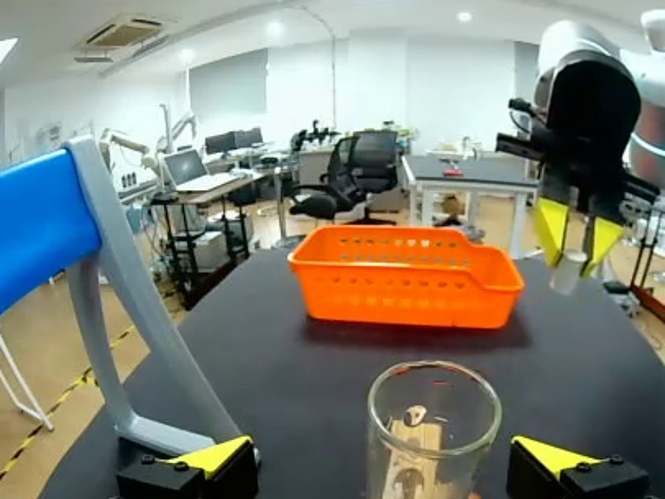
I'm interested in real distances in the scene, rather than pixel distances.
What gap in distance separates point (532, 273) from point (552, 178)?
0.413m

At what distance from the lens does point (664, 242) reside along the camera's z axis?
259.3cm

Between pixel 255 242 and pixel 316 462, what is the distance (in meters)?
2.999

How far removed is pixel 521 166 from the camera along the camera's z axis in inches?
176.71

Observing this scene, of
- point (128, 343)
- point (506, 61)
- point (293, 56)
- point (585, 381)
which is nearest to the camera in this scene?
point (585, 381)

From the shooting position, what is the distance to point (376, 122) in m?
4.936

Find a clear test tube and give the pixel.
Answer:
(427, 471)

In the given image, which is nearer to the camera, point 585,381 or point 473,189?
point 585,381

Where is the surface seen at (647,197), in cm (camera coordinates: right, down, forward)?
(23.2, -5.4, 18.2)

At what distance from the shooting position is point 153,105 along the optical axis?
4.989m

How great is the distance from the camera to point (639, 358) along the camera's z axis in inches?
11.99

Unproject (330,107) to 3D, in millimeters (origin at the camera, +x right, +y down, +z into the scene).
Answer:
(-80, -2239, 5163)

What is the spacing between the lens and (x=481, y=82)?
14.406 ft

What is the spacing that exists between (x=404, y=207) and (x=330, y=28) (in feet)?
9.541

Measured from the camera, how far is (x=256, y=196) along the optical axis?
15.218 feet

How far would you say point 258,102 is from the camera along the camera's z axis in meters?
5.429

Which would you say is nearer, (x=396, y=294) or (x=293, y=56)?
(x=396, y=294)

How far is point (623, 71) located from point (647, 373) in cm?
35.9
